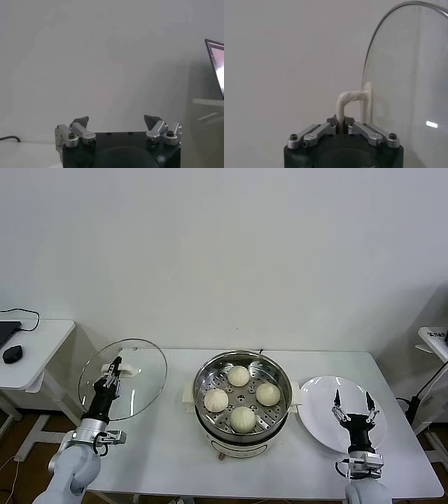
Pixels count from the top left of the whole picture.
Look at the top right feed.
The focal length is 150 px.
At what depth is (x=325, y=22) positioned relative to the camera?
50.1 cm

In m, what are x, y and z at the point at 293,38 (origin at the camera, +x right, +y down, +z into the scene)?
(-0.146, -0.154, 0.510)

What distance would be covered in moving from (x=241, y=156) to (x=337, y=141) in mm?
584

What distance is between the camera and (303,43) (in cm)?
51.1

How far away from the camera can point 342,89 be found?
52.2 cm

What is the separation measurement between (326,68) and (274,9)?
0.268m

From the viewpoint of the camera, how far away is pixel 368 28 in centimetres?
49.7

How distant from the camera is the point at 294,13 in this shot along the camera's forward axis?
19.74 inches

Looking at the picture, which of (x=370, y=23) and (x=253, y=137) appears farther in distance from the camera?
(x=253, y=137)

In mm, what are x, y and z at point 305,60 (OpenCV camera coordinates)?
(-106, -81, 517)

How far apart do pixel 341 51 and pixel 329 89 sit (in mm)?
138

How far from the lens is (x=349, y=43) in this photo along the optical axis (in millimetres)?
505

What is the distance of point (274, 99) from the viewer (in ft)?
1.755

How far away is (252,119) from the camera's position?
0.545 meters

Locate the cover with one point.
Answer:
(421, 82)

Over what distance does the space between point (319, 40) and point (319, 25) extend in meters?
0.050

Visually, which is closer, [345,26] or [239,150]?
[345,26]
